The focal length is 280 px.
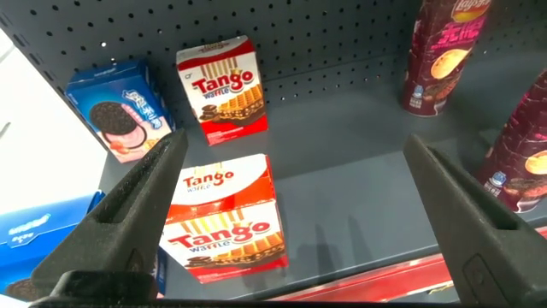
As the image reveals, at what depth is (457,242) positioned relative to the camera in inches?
3.41

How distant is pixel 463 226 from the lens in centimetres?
8.3

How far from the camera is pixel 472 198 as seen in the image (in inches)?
3.39

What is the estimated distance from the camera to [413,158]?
11.7 centimetres
